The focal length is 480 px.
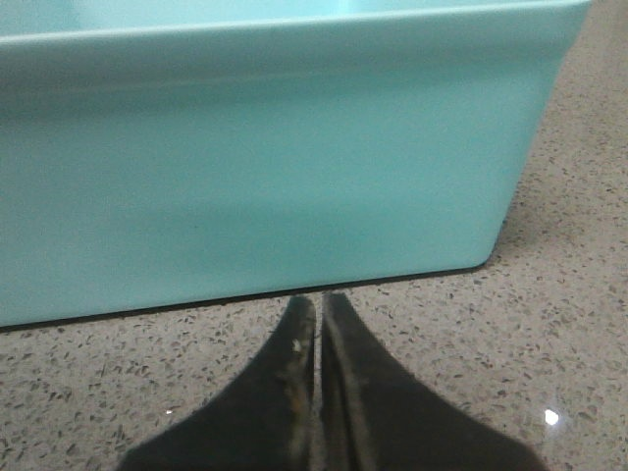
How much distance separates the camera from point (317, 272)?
0.182m

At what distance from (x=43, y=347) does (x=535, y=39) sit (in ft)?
0.615

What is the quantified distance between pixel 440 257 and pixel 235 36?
11.3cm

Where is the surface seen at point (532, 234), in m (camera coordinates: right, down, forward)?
(0.097, 0.008, 0.217)

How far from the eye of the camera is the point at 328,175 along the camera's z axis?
15.4 centimetres

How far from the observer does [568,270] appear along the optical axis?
19.7 centimetres

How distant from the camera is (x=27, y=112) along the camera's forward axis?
12.6cm

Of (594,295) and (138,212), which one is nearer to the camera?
(138,212)

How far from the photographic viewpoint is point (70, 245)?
155 millimetres

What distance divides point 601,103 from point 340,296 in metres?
0.306

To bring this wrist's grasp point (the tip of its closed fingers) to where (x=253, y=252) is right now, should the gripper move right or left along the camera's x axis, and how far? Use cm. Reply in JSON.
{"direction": "left", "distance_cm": 2.1}

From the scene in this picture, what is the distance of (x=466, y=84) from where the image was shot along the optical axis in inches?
5.55

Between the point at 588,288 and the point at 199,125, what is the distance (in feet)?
0.514

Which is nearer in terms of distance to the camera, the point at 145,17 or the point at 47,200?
the point at 47,200

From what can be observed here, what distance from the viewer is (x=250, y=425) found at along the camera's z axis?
60 millimetres

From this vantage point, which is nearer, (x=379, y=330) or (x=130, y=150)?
(x=130, y=150)

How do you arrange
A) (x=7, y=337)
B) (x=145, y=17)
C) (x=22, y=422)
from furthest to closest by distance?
(x=145, y=17) → (x=7, y=337) → (x=22, y=422)

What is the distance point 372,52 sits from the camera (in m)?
0.130

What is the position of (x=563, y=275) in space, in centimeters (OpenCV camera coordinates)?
(9.9, 2.4, 19.5)

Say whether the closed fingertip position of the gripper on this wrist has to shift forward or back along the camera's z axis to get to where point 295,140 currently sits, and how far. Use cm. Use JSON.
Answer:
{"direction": "forward", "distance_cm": 2.7}

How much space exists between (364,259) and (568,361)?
0.075 m

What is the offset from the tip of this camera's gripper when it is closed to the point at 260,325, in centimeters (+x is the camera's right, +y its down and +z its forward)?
(-1.9, 0.7, 6.2)

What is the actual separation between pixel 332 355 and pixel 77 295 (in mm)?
121

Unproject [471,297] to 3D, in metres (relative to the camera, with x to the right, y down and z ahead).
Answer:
(0.060, 0.031, 0.186)

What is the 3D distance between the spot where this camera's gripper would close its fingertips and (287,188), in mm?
57

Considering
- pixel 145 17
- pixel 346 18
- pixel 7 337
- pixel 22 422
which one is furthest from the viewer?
pixel 145 17

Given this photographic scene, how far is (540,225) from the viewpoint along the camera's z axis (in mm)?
222
